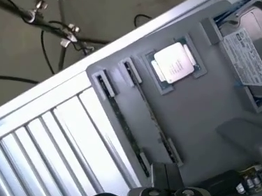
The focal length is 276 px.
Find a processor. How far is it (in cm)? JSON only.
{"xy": [175, 65], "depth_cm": 34.0}
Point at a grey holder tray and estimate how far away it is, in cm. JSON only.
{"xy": [213, 108], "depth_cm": 35.2}
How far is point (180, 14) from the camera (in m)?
0.362
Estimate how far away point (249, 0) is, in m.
0.234
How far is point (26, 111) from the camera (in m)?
0.356
